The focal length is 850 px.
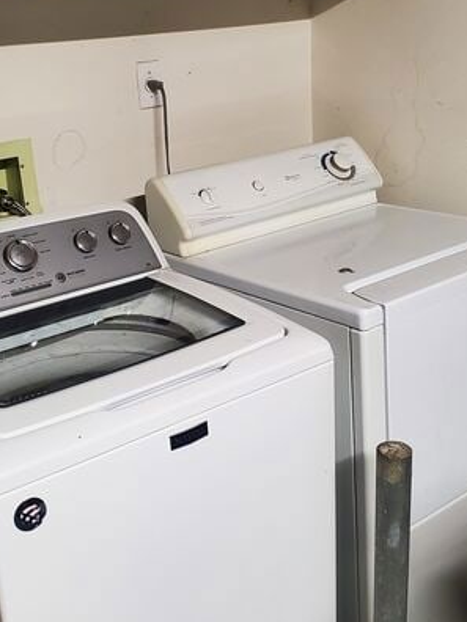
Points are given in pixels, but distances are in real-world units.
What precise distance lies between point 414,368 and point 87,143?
3.02 ft

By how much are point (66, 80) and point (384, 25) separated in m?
0.83

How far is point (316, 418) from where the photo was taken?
143 cm

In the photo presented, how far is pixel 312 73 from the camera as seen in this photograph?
2.39m

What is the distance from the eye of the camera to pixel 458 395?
1.67 m

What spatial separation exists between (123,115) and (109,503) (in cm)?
110

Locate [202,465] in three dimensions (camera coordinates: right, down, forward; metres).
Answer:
(-0.05, 0.23, 1.28)

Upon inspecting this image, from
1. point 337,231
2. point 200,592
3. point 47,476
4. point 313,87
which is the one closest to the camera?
point 47,476

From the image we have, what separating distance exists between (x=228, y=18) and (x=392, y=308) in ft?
3.41

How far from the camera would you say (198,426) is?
1.26 m

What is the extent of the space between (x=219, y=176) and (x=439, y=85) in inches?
23.7

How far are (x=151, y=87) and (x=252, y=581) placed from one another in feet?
3.89

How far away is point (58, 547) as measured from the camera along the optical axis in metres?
1.16

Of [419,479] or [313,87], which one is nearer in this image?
[419,479]

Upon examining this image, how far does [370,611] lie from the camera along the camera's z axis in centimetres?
168

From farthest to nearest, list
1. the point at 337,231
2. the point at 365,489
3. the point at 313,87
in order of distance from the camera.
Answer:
the point at 313,87
the point at 337,231
the point at 365,489

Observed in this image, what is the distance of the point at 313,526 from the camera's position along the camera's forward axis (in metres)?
1.49

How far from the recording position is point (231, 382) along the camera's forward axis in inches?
51.0

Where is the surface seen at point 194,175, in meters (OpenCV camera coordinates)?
(-0.09, -0.31, 1.90)

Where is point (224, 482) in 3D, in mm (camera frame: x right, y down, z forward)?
(-15, 264, 1321)

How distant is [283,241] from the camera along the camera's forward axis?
1.93m

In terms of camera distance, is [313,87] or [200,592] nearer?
[200,592]

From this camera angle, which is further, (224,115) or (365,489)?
(224,115)
